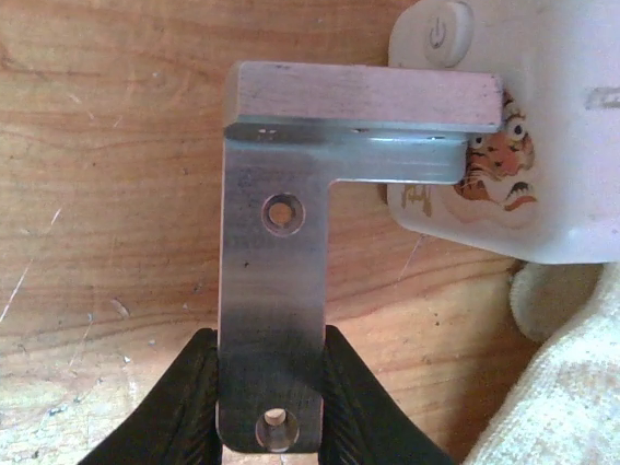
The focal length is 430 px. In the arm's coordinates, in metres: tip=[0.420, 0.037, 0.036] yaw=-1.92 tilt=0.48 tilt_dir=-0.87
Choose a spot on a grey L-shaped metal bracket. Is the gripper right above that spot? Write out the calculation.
Grey L-shaped metal bracket: pixel (281, 268)
Where the gripper would land: (270, 346)
Error right in the picture ≈ -0.002 m
Error up in the picture ≈ 0.022 m
Picture right, in the arm's axes = (cos(yaw), sin(yaw)) = (cos(-1.92), sin(-1.92)) = (-0.342, -0.940)
Picture up, in the arm's axes = (-sin(yaw), cos(yaw)) = (0.940, -0.342)
Move = error right × picture right + error up × picture up = -0.002 × (-0.342, -0.940) + 0.022 × (0.940, -0.342) = (0.021, -0.006) m
New position = tip + move = (0.420, 0.037) + (0.021, -0.006) = (0.441, 0.031) m
Distance to move = √(0.021² + (-0.006)²) = 0.022 m
Lined up (within 0.02 m)? 0.022 ≥ 0.02, so no
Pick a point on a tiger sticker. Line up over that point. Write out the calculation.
Tiger sticker: pixel (506, 155)
Where the gripper would land: (270, 346)
Error right in the picture ≈ 0.034 m
Error up in the picture ≈ 0.041 m
Picture right, in the arm's axes = (cos(yaw), sin(yaw)) = (cos(-1.92), sin(-1.92)) = (-0.342, -0.940)
Picture up, in the arm's axes = (-sin(yaw), cos(yaw)) = (0.940, -0.342)
Move = error right × picture right + error up × picture up = 0.034 × (-0.342, -0.940) + 0.041 × (0.940, -0.342) = (0.027, -0.046) m
New position = tip + move = (0.420, 0.037) + (0.027, -0.046) = (0.447, -0.009) m
Distance to move = √(0.027² + (-0.046)²) = 0.053 m
Lined up before moving (within 0.02 m)? 0.053 ≥ 0.02, so no
